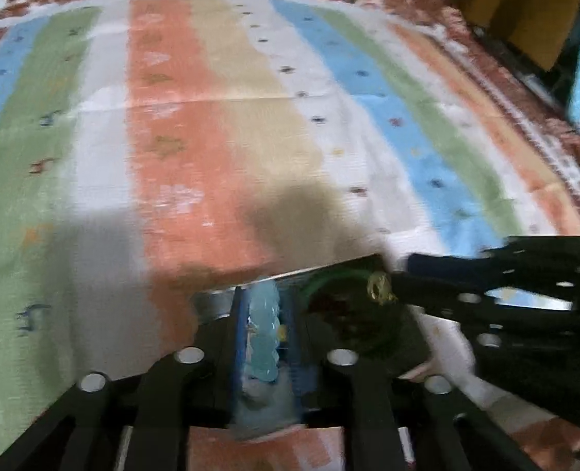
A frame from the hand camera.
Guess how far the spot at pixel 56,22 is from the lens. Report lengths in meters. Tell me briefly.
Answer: Close to 0.388 meters.
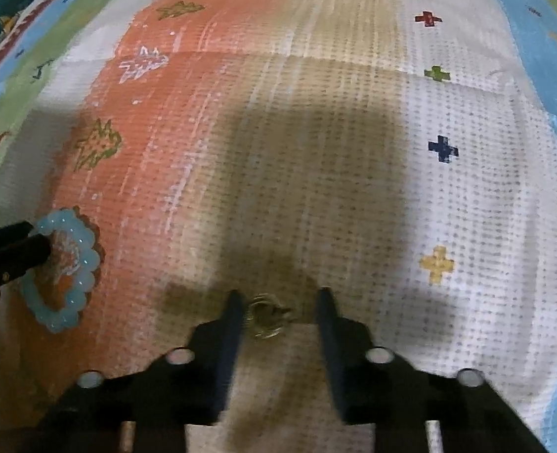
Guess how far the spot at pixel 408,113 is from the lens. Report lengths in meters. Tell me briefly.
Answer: Close to 0.141 meters.
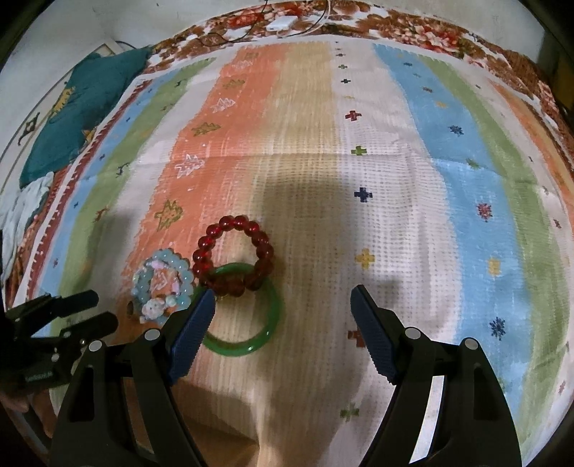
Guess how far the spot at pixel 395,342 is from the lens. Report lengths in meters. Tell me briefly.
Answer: Close to 0.069 meters.
